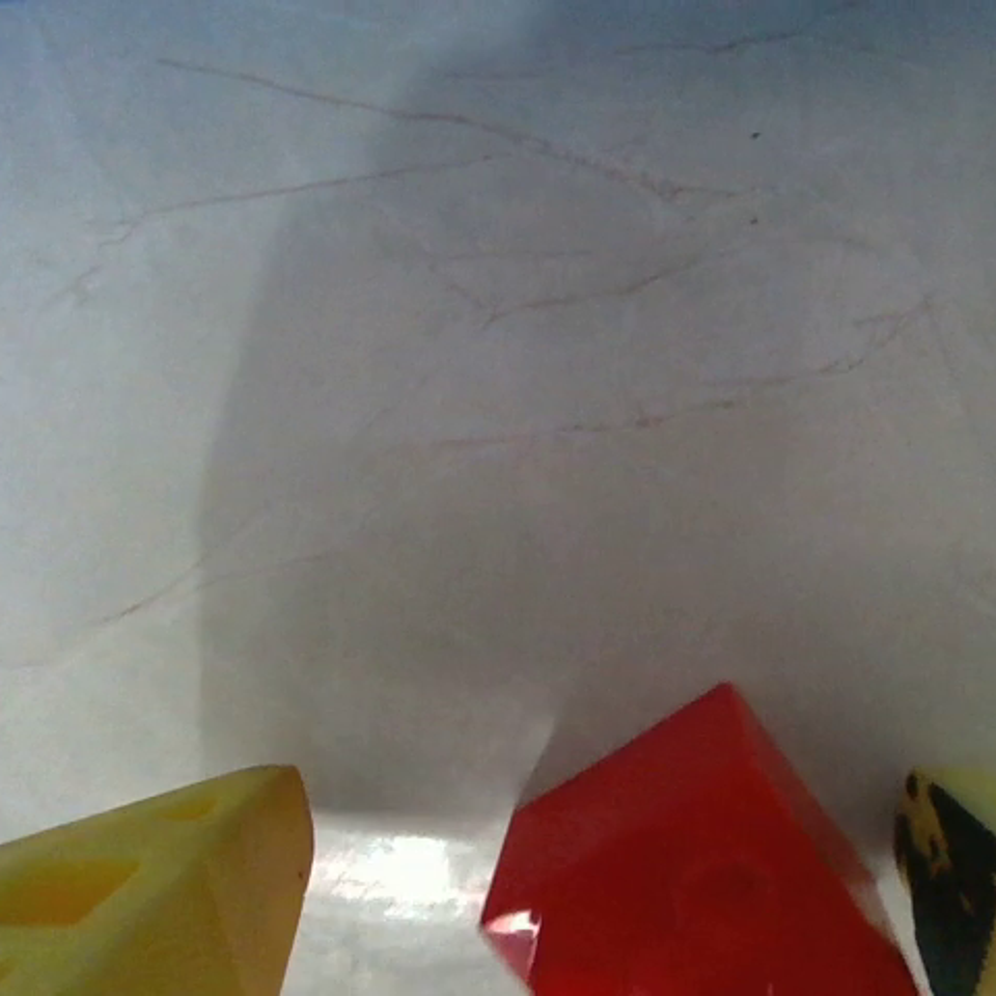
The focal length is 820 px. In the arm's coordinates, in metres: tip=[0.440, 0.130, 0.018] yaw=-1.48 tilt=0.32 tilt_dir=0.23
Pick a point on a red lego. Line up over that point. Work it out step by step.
Red lego: at (687, 882)
Going straight down, the gripper lands at: (603, 808)
Offset right in the picture ≈ 0.008 m
Offset up in the picture ≈ 0.001 m
Picture right, in the arm's axes = (cos(yaw), sin(yaw)) = (cos(-1.48), sin(-1.48)) = (0.091, -0.996)
Picture up, in the arm's axes = (-sin(yaw), cos(yaw)) = (0.996, 0.091)
Move = offset right × picture right + offset up × picture up = 0.008 × (0.091, -0.996) + 0.001 × (0.996, 0.091) = (0.002, -0.008) m
Goal = tip + move = (0.440, 0.130) + (0.002, -0.008) = (0.442, 0.122) m
Distance to move = √(0.002² + (-0.008)²) = 0.008 m
Lined up already (within 0.02 m)? 0.008 < 0.02, so yes
